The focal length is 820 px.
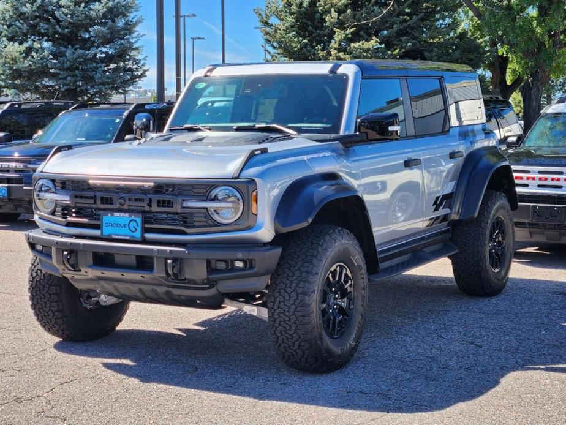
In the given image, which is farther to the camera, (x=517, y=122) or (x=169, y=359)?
(x=517, y=122)

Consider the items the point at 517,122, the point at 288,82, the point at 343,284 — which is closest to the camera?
the point at 343,284

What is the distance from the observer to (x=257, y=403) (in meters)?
4.55

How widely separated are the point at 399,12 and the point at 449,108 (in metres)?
17.9

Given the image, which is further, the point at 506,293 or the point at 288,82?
the point at 506,293

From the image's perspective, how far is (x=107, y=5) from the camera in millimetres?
25734

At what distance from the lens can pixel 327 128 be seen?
5.90 meters

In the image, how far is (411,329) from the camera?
625 centimetres

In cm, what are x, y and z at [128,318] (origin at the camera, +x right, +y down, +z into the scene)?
(-123, 85, 654)

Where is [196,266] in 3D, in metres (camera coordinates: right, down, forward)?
(-0.49, 0.31, 4.69)

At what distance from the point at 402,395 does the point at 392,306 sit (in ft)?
7.86

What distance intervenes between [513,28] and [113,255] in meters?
15.7

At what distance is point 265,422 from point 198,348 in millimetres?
1504

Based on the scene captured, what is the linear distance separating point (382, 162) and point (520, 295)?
2.41m

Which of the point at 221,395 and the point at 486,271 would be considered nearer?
the point at 221,395

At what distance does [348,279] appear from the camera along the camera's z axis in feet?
17.4

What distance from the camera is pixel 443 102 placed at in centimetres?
733

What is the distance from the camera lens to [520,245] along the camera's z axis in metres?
10.8

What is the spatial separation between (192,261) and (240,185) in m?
0.51

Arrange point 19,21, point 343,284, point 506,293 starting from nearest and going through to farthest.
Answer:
point 343,284 < point 506,293 < point 19,21

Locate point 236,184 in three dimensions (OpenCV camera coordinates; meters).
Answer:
(-0.26, -0.16, 4.67)

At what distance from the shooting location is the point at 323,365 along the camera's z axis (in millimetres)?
5023

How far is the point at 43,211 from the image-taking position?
17.6 feet
